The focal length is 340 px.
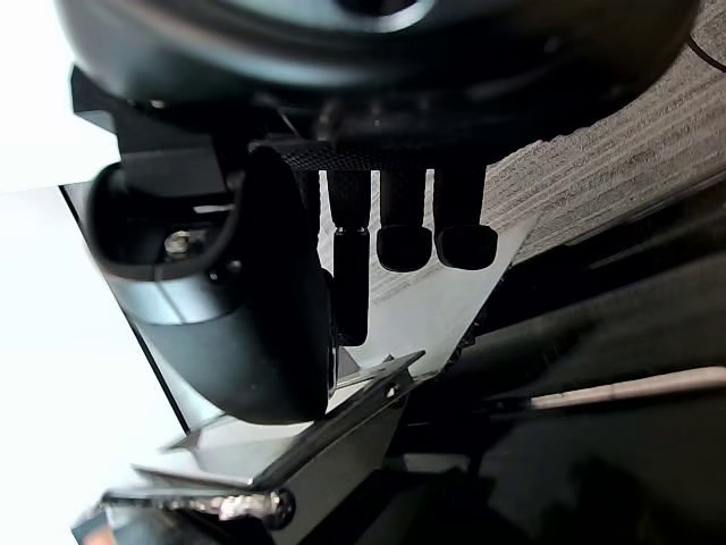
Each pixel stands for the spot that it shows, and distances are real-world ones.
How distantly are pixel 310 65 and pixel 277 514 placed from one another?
0.465ft

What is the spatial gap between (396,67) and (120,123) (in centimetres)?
3.8

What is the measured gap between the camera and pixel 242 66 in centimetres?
4.2

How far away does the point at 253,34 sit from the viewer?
0.040m

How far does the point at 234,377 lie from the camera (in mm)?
64

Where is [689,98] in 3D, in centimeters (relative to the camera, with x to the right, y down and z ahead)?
(42.6, -23.9, 44.6)

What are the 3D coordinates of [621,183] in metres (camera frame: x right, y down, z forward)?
(0.384, -0.144, 0.522)

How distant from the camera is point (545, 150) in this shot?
22.28 inches

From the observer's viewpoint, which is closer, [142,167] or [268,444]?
[142,167]

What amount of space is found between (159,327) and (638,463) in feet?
0.699

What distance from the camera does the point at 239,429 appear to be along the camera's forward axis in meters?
0.188

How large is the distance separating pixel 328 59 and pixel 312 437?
0.127 meters

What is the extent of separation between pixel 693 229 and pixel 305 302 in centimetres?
21.7

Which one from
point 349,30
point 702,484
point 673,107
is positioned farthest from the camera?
point 673,107

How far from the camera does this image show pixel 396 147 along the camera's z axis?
69 millimetres

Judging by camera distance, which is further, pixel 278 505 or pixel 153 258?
pixel 278 505

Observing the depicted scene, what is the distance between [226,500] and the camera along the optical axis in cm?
12.9

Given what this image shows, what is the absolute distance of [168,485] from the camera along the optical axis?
17.0cm

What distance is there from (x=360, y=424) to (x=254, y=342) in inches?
3.61

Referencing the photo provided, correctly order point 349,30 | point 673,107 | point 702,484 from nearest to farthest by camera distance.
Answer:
point 349,30 → point 702,484 → point 673,107

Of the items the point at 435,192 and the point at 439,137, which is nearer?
the point at 439,137

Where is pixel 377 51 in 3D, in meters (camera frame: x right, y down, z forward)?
(0.001, -0.028, 0.043)

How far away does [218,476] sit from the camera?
0.145 m
